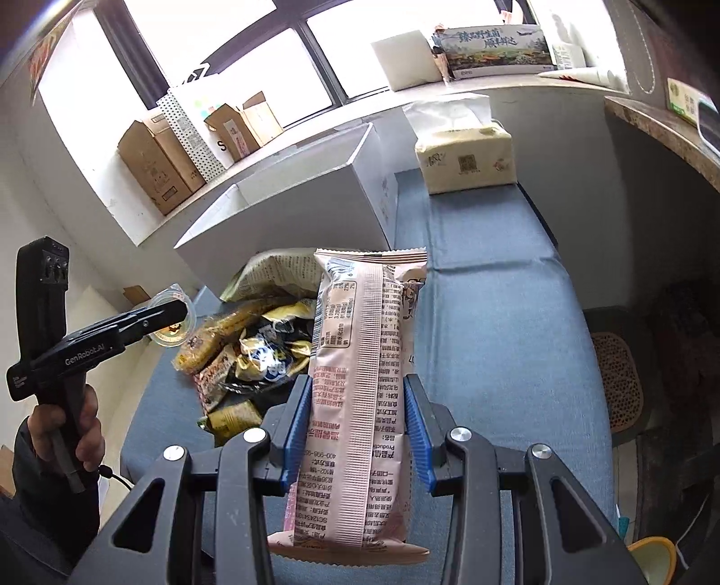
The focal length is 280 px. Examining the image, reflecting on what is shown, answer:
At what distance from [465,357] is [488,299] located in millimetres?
59

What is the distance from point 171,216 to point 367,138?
717mm

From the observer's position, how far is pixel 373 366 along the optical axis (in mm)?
106

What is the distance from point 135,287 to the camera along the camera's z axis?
1.005 meters

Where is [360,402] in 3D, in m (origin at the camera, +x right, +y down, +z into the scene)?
(0.002, 0.033, 0.098)

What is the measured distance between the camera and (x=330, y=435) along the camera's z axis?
9.2cm

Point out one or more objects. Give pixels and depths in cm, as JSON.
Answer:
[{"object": "blue cloth", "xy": [495, 315], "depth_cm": 20.4}, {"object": "long pink snack packet", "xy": [355, 383], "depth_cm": 10.2}, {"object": "tissue pack", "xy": [465, 158], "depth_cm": 30.4}]

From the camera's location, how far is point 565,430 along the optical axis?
4.94 inches

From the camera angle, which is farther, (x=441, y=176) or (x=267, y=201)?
(x=441, y=176)

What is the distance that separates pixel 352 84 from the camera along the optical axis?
76.3cm

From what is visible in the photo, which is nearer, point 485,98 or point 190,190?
point 485,98

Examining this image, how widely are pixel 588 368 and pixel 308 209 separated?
284 millimetres

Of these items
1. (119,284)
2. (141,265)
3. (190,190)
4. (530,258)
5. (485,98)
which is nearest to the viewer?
(530,258)

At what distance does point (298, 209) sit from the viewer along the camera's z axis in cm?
26.5

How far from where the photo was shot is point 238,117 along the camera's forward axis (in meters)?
0.675

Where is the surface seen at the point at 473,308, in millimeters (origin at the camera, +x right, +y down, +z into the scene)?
(100, -2, 218)

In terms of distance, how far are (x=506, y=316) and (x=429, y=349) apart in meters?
0.070

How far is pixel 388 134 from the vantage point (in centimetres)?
41.4
